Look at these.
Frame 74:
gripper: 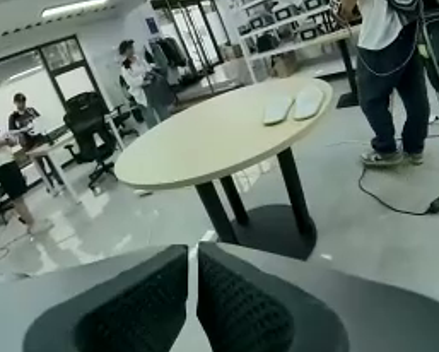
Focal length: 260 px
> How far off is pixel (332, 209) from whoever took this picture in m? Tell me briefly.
Looks like 1.89 m.
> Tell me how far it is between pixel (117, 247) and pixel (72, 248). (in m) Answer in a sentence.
They're about 0.65 m apart.
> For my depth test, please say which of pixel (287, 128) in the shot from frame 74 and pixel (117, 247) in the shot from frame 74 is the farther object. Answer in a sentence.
Pixel (117, 247) in the shot from frame 74 is deeper.
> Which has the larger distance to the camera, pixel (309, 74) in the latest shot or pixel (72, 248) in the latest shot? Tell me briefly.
Looks like pixel (309, 74) in the latest shot.
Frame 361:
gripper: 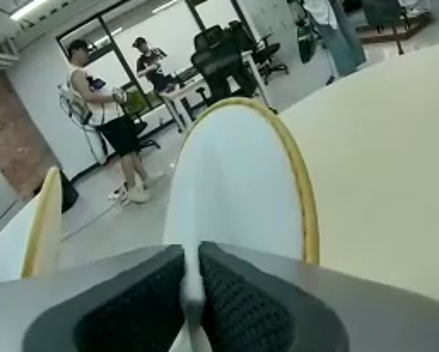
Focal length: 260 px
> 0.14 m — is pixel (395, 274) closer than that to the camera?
no
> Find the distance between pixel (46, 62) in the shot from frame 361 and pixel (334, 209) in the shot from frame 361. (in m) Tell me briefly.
Just about 6.21 m.
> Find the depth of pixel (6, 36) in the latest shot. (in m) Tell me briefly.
3.77 m.
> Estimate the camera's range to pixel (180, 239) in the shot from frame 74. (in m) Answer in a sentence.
It's roughly 2.22 m from the lens.
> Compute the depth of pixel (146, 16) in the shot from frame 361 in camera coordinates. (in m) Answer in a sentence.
It's 4.79 m away.
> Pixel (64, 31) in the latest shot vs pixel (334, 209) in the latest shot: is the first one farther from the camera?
yes
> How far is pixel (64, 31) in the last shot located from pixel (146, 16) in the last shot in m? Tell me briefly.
1.88 m or so.
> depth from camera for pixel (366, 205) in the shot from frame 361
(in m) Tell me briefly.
Approximately 0.42 m.
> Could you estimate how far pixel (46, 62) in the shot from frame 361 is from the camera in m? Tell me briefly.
Somewhere near 4.55 m.
